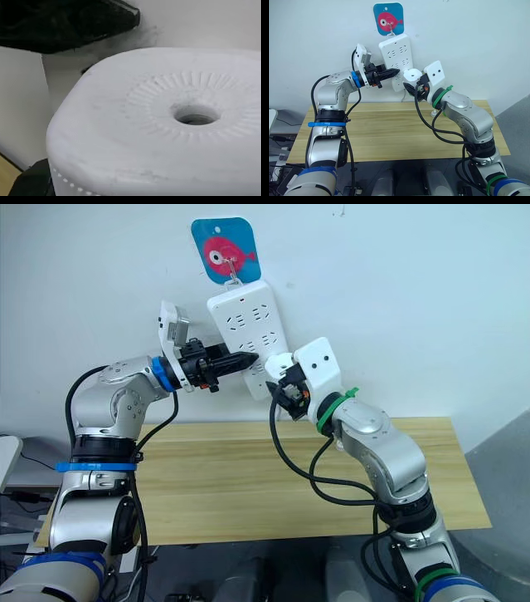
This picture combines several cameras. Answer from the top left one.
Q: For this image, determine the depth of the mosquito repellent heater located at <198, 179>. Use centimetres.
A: 6 cm.
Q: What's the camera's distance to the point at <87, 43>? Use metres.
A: About 0.12 m from the camera.
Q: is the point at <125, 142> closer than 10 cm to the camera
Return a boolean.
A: True
